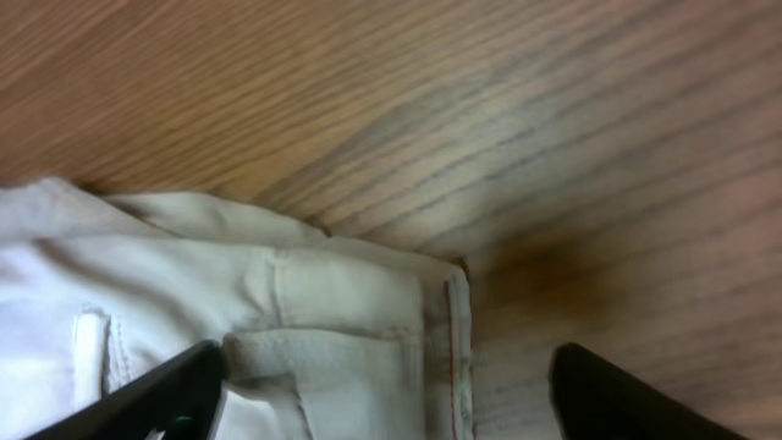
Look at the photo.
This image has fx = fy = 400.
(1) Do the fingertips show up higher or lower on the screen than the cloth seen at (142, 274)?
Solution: lower
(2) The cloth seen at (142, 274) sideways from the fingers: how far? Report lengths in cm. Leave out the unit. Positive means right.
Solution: -9.9
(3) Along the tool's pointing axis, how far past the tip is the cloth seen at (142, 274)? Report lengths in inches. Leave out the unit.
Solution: 2.5
